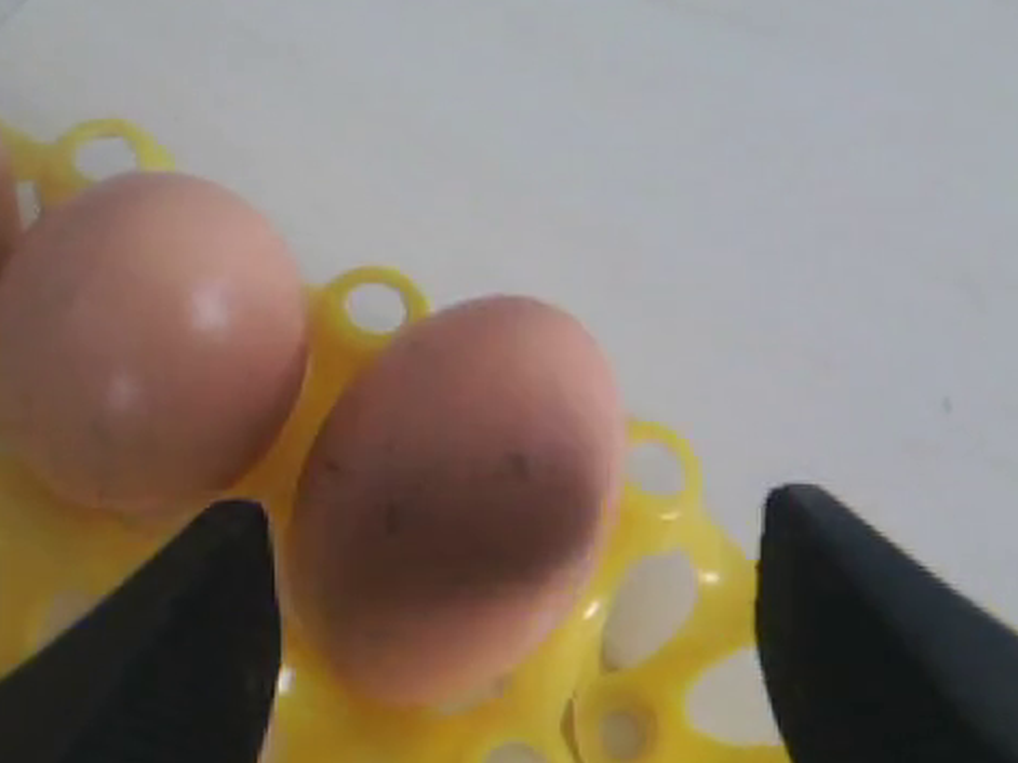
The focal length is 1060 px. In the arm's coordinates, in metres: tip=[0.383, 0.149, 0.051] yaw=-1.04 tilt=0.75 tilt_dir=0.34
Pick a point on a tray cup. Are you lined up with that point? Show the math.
Tray cup: pixel (463, 751)
Spot straight below the gripper: (497, 583)
Gap right in the picture ~ 0.001 m
Gap up in the picture ~ -0.019 m
Picture right, in the arm's axes = (cos(yaw), sin(yaw)) = (cos(-1.04), sin(-1.04)) = (0.506, -0.862)
Picture up, in the arm's axes = (-sin(yaw), cos(yaw)) = (0.862, 0.506)
Move = gap right * picture right + gap up * picture up = 0.001 * (0.506, -0.862) + (-0.019) * (0.862, 0.506) = (-0.016, -0.010) m
Goal = tip + move = (0.383, 0.149) + (-0.016, -0.010) = (0.367, 0.139) m
Distance to move = sqrt((-0.016)**2 + (-0.010)**2) = 0.019 m
Lined up (within 0.02 m)? 0.019 < 0.02, so yes
